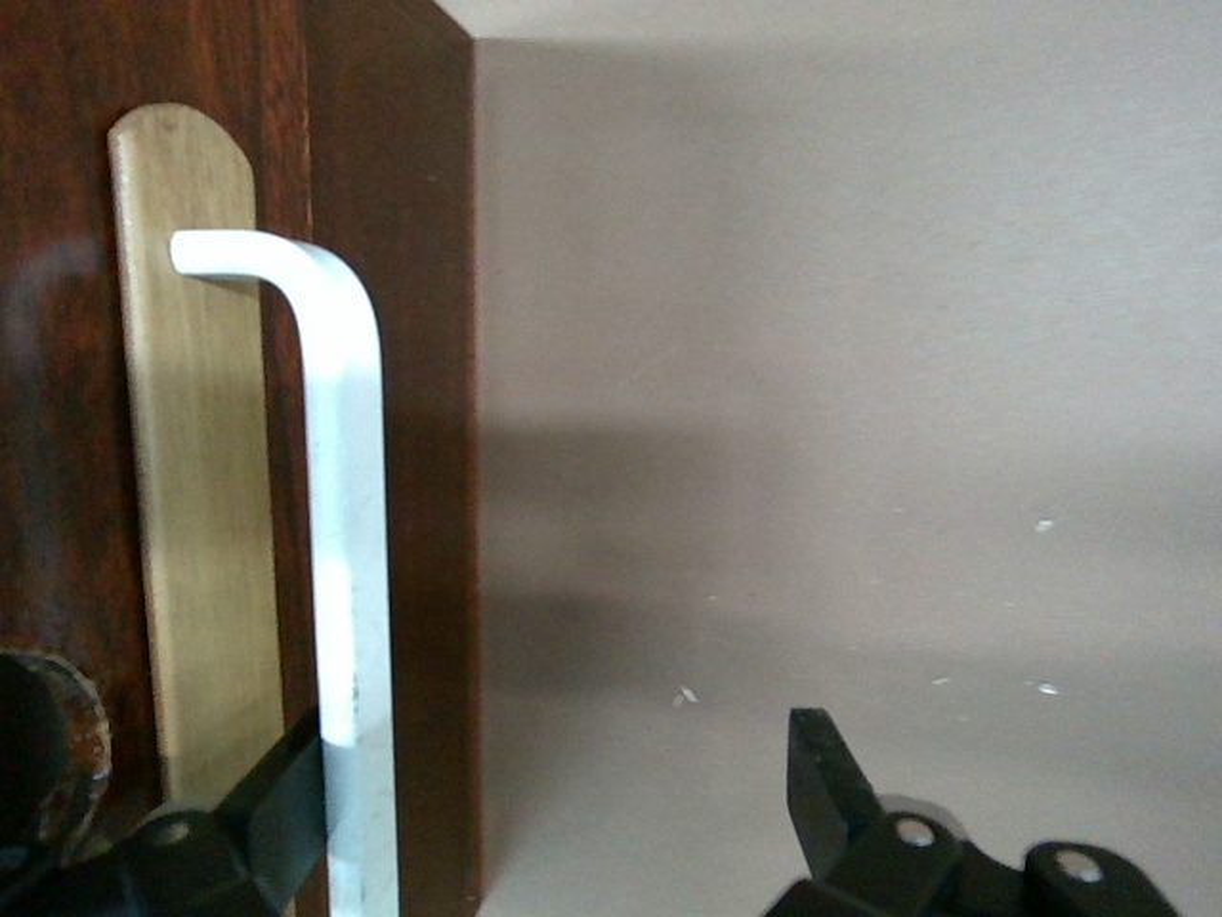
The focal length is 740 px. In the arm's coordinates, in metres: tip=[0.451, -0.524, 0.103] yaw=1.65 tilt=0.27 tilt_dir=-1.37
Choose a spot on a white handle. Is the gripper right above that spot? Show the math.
White handle: at (340, 354)
Where the gripper would land: (672, 598)
Gap right in the image ~ -0.026 m
Gap up in the image ~ 0.086 m
Image right, in the arm's axes = (cos(yaw), sin(yaw)) = (cos(1.65), sin(1.65)) = (-0.079, 0.997)
Image up, in the arm's axes = (-sin(yaw), cos(yaw)) = (-0.997, -0.079)
Move = gap right * image right + gap up * image up = -0.026 * (-0.079, 0.997) + 0.086 * (-0.997, -0.079) = (-0.084, -0.033) m
Target = tip + move = (0.451, -0.524) + (-0.084, -0.033) = (0.367, -0.557) m
Length of the move = sqrt((-0.084)**2 + (-0.033)**2) = 0.090 m
Lined up (within 0.02 m)? 0.090 >= 0.02, so no
